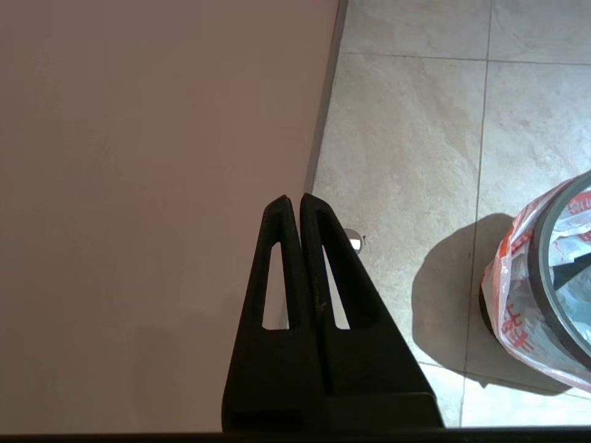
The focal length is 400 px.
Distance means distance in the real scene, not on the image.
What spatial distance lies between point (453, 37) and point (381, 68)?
17.0 centimetres

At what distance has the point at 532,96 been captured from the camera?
820 millimetres

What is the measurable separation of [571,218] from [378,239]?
340 mm

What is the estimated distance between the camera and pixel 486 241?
29.21 inches

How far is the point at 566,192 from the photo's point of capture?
17.94 inches

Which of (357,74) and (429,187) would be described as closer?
(429,187)

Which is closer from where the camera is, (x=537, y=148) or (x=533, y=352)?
(x=533, y=352)

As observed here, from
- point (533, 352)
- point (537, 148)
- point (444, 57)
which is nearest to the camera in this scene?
point (533, 352)

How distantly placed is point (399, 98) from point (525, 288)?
552 mm

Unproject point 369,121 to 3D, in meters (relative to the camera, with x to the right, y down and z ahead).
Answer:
(0.151, -0.212, 0.866)

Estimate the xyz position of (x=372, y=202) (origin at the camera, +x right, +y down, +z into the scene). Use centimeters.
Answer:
(14.6, -3.6, 79.5)

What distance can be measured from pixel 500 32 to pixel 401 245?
530 millimetres

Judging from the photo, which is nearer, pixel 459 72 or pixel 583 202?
pixel 583 202

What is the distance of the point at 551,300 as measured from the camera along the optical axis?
1.388 feet

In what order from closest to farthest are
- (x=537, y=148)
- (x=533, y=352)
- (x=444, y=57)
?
(x=533, y=352) < (x=537, y=148) < (x=444, y=57)

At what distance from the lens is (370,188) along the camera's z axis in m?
0.806

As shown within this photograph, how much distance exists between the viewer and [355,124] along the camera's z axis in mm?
867

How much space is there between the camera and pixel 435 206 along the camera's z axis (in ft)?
2.552

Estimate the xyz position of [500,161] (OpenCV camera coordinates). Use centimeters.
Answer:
(38.6, -11.4, 79.6)

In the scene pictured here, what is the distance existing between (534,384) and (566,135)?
451 mm

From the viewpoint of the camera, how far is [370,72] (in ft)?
2.968

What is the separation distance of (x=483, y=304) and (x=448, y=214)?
174 millimetres

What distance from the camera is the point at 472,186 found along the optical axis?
2.570 feet
